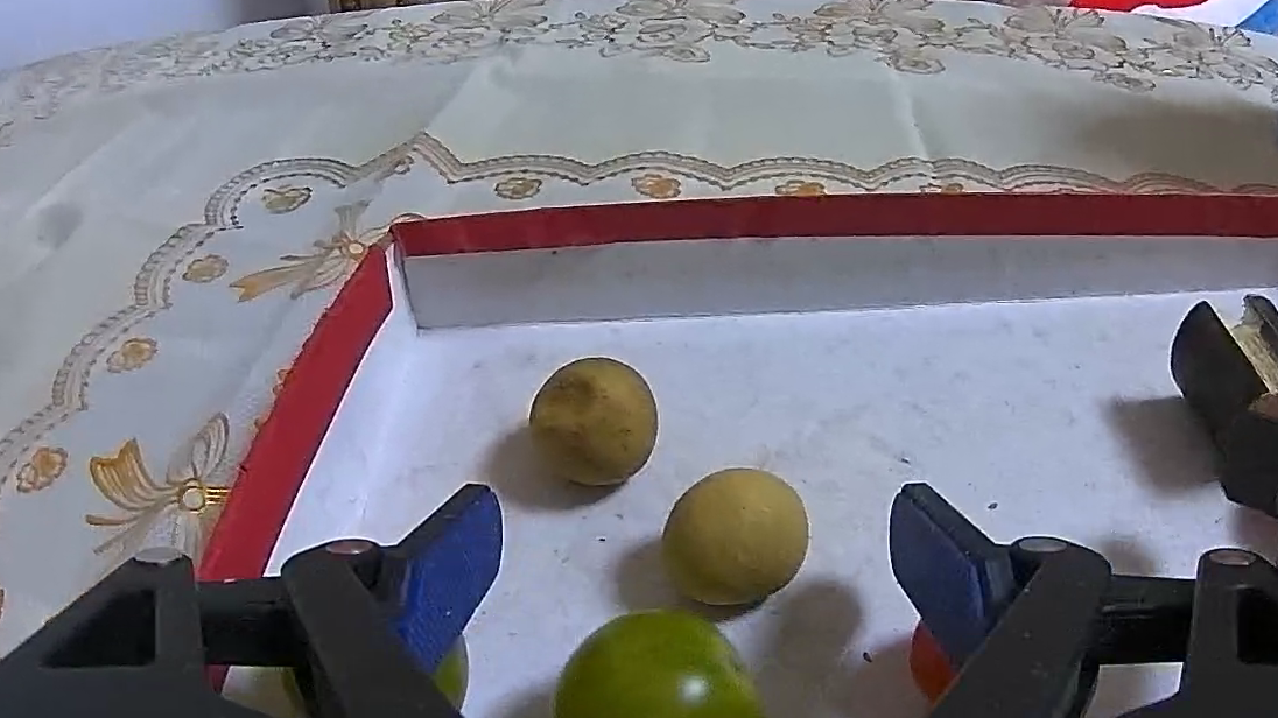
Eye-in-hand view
- Does the width of the tan round fruit at (735, 536) exceed 1 cm?
- Yes.
- Now determine: the green fruit at (655, 694) or the patterned tablecloth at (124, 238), which is farther from the camera?
- The patterned tablecloth.
- which one closer to camera, the tan round fruit at (735, 536) or the shallow red-rimmed white tray?
- The tan round fruit.
